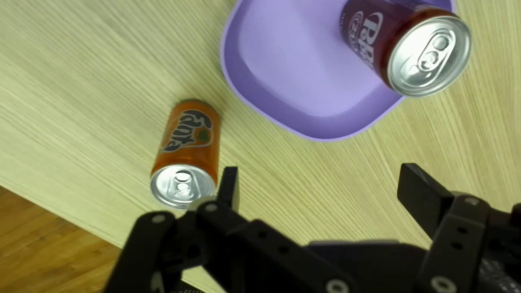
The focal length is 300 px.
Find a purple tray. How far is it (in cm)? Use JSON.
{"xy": [297, 75], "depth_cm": 30.5}
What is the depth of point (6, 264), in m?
1.631
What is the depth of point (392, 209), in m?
0.454
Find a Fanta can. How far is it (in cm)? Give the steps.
Pixel: (183, 175)
Edges: (160, 145), (217, 164)
Size in pixels = √((217 - 160)² + (164 - 145)²) = 60 px
Real size ≈ 5.2 cm
Depth = focal length × real size / size in pixels = 300 × 5.2 / 60 = 26.0 cm
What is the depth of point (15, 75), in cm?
28.6
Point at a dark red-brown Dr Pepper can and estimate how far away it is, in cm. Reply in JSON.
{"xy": [408, 37], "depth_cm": 18.2}
